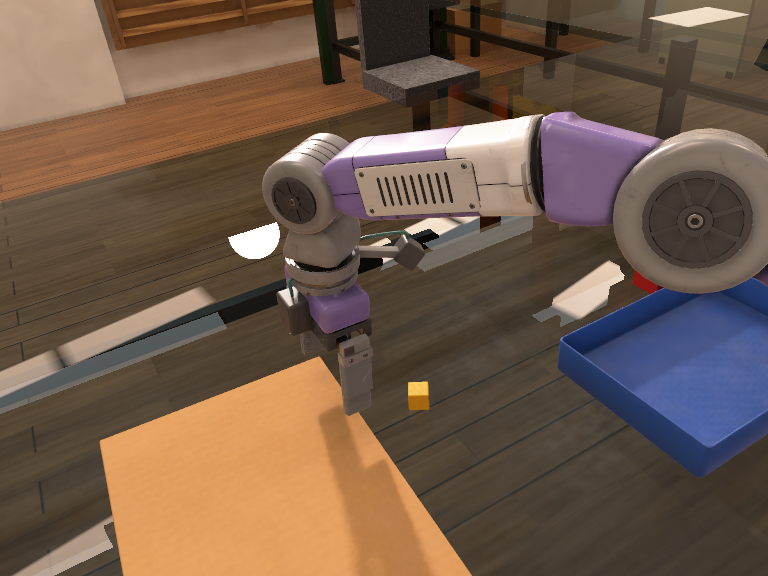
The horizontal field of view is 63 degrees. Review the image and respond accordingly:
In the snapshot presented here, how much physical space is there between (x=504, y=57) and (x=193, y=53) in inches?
101.89

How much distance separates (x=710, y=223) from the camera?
36.1 cm

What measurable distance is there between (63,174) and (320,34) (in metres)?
2.127

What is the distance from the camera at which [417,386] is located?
850mm

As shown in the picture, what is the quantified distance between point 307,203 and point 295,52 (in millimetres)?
5510

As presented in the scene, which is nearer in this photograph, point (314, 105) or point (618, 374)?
point (618, 374)

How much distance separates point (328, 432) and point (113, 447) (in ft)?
0.756

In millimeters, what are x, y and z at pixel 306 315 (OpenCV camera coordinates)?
(-74, 26, 590)

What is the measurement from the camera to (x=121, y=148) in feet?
13.406

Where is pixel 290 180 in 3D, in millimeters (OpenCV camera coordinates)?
(-75, -87, 500)

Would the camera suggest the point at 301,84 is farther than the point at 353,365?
Yes

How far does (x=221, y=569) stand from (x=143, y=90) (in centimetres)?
524.3

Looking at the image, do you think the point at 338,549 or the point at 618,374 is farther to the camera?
the point at 618,374

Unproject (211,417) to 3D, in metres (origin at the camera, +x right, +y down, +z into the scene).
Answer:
(-0.191, 0.143, 0.688)

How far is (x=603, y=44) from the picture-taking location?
5297 mm

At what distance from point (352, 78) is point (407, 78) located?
2087mm

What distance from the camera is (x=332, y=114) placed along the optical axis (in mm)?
4325

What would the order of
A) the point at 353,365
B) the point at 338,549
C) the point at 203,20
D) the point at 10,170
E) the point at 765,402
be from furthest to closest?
the point at 203,20 > the point at 10,170 > the point at 765,402 > the point at 353,365 > the point at 338,549

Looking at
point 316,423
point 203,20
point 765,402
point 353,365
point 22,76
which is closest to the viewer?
point 353,365

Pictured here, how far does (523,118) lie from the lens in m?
0.433

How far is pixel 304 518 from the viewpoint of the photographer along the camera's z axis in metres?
0.571

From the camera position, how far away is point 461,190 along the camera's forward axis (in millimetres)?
449

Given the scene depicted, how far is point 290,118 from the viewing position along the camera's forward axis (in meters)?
4.324
